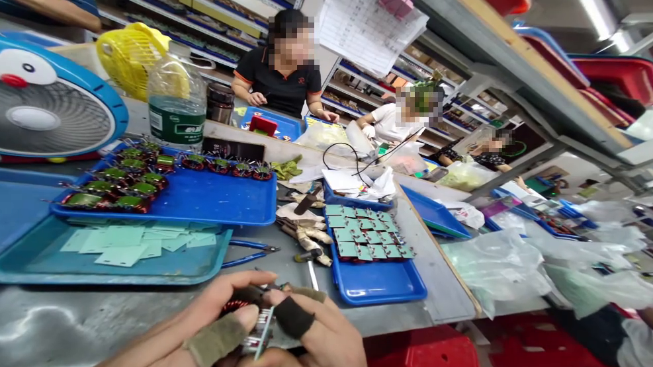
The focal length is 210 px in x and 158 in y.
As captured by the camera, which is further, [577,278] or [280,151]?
[577,278]

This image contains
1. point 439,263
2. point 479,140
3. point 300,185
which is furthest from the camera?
point 479,140

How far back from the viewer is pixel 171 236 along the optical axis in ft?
1.243

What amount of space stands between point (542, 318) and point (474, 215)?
1.188 m

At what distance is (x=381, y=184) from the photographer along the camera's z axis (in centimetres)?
74.1

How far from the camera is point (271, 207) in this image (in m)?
0.474

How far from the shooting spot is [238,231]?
0.469 meters

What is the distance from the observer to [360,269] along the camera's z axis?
498 mm

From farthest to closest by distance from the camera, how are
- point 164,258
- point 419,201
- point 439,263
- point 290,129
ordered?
1. point 290,129
2. point 419,201
3. point 439,263
4. point 164,258

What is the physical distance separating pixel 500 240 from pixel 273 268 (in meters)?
0.740

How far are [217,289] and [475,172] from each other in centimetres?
124.1

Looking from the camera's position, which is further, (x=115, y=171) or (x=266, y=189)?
(x=266, y=189)

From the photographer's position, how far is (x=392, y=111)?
1417 mm

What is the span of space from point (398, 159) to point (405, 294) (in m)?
0.623

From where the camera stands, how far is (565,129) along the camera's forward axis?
2.535 ft

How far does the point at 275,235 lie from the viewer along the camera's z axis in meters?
0.492

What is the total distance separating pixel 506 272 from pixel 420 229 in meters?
0.284

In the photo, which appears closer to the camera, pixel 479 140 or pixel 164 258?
pixel 164 258

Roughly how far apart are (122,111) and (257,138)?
279mm

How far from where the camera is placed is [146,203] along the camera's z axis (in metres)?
0.370

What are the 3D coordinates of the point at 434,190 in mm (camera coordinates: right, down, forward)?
(506, 48, 966)

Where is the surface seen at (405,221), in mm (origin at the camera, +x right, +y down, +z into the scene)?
(249, 161, 647)

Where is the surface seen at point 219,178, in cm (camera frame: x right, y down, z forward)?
(-26.0, -1.4, 51.9)
